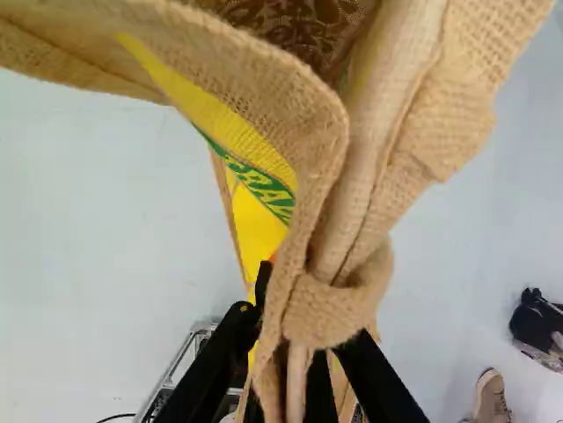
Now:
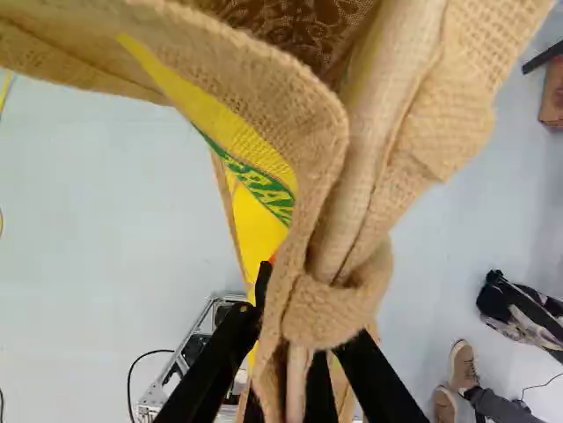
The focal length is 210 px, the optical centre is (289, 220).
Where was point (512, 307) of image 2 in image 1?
[555, 334]
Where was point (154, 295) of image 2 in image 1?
[127, 322]
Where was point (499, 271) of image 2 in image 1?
[536, 290]
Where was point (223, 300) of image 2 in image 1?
[208, 331]
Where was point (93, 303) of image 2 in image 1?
[57, 330]
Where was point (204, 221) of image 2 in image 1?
[184, 234]
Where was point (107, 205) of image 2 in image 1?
[68, 215]
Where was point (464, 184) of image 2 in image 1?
[499, 187]
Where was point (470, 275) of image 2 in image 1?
[503, 294]
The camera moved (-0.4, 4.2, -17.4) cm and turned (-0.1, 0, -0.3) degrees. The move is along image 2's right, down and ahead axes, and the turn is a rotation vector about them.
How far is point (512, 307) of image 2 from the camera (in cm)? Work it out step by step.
Same point in image 1: (555, 334)
Lens distortion: too large to triangulate
Estimated depth ≈ 89.4 cm
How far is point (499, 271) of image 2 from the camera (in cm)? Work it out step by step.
Same point in image 1: (536, 290)
Lens distortion: too large to triangulate
Estimated depth ≈ 101.1 cm
